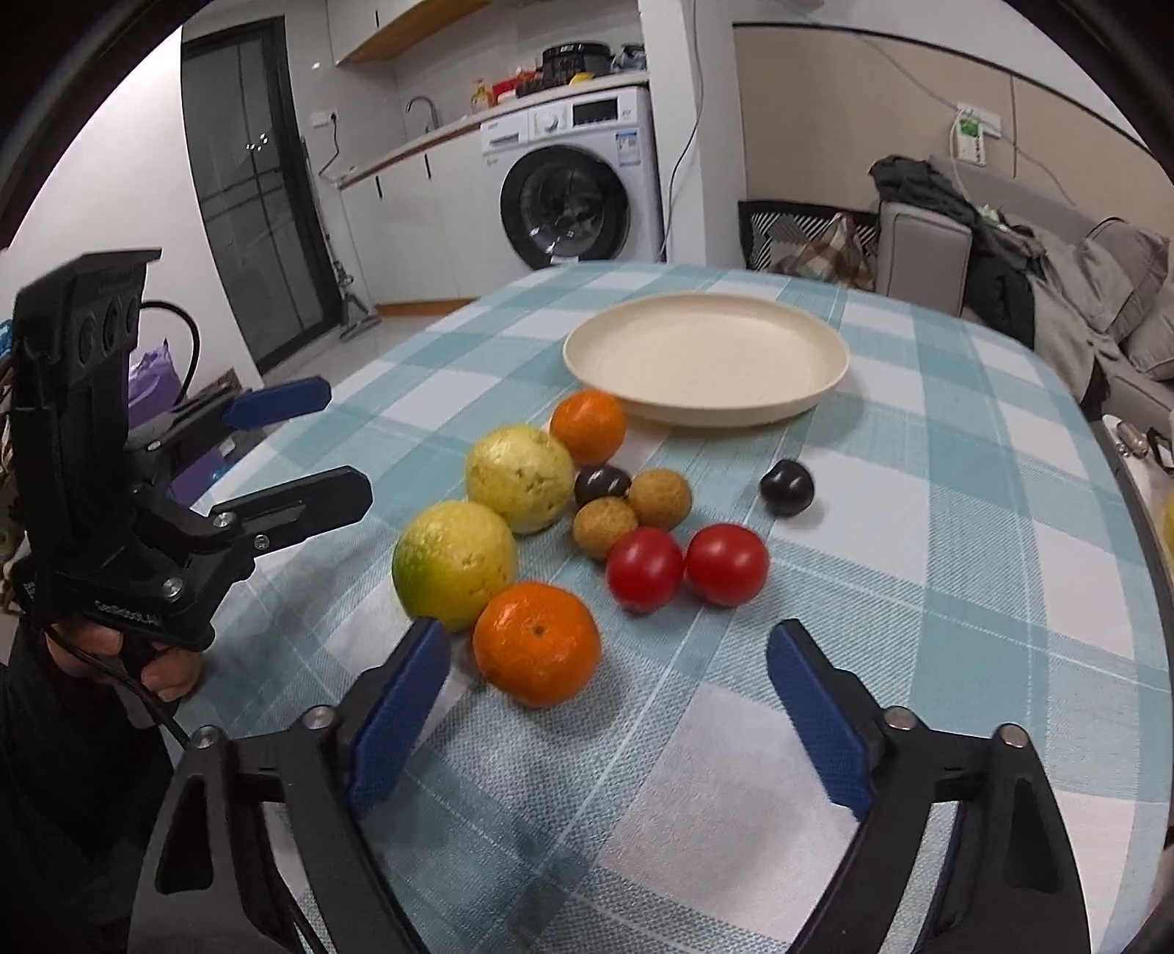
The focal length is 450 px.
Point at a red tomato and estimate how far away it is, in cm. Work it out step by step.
Location: (727, 561)
Endpoints: (686, 556), (767, 573)
Span in the image = √((767 - 686)² + (573 - 556)²) = 83 px
True span ≈ 3.0 cm
Distance from the camera = focal length · true span / span in the image = 450 · 3.0 / 83 = 16.3 cm
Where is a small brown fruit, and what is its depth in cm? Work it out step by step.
Location: (605, 518)
Endpoints: (579, 547), (625, 502)
Span in the image = √((625 - 579)² + (547 - 502)²) = 64 px
True span ≈ 2.6 cm
Distance from the camera = focal length · true span / span in the image = 450 · 2.6 / 64 = 18.3 cm
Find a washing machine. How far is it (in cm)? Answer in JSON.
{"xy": [572, 164], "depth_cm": 103.9}
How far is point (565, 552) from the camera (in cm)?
19.8
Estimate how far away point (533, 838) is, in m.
0.112
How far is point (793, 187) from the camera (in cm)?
123.3
